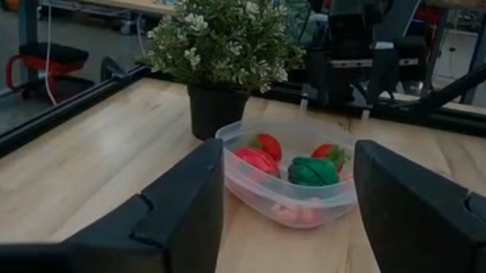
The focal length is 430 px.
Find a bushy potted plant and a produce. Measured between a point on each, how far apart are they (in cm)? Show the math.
Bushy potted plant: at (223, 45), depth ≈ 50.0 cm
Produce: at (314, 172), depth ≈ 43.5 cm
Offset across the image ≈ 16.8 cm
Depth offset = 50.0 − 43.5 = 6.5 cm
Straight-line distance = √(offset across the image² + depth offset²) = √(16.8² + 6.5²) = 18.0 cm
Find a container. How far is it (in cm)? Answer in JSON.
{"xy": [302, 208], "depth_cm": 39.4}
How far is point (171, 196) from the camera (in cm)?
7.3
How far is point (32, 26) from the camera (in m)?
2.796
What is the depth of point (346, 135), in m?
0.538
